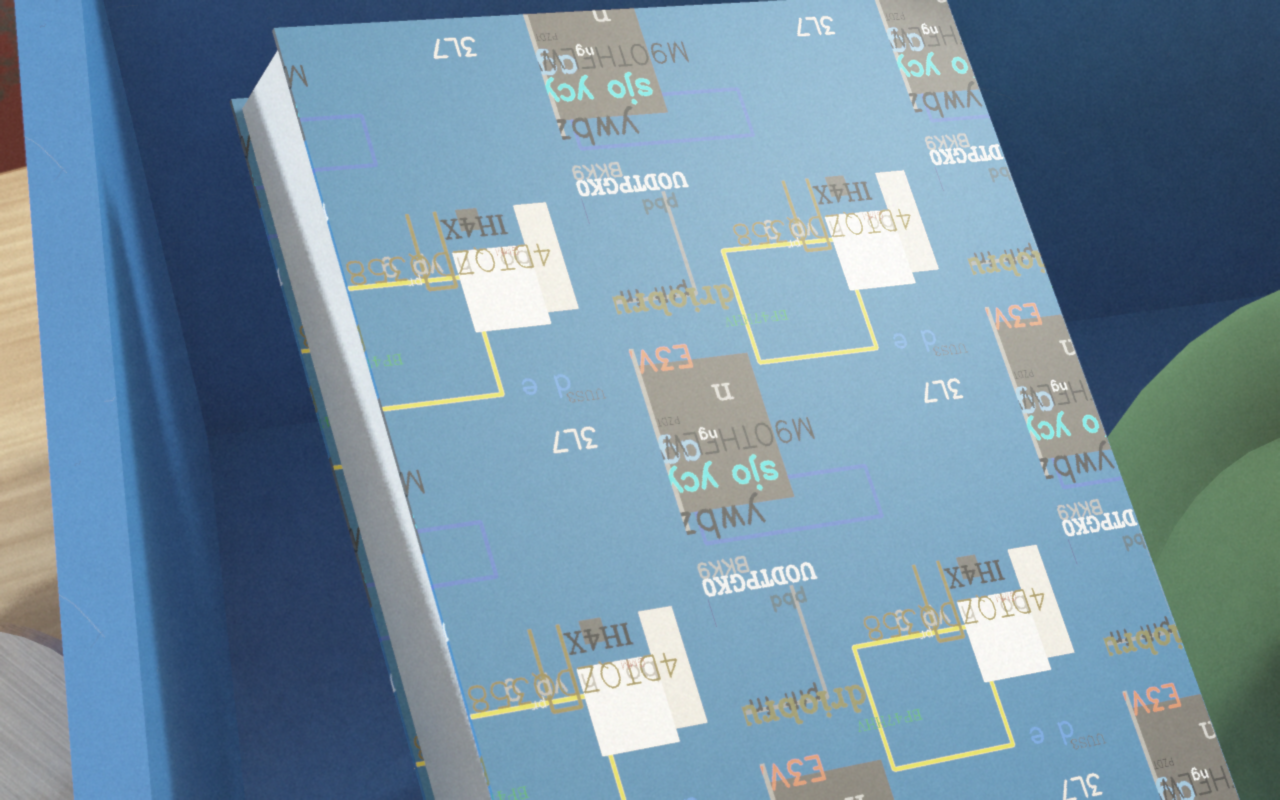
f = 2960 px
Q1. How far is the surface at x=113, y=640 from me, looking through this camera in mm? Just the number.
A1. 447

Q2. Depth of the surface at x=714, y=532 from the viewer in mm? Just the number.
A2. 487

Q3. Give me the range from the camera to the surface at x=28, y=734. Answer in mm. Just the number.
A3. 637

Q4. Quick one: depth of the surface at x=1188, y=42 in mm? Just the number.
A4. 628

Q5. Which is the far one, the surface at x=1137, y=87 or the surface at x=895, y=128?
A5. surface at x=1137, y=87

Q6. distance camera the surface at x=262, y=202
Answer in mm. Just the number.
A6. 506

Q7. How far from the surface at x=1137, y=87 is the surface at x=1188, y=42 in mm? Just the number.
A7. 17

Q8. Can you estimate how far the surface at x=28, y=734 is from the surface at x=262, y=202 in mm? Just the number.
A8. 182

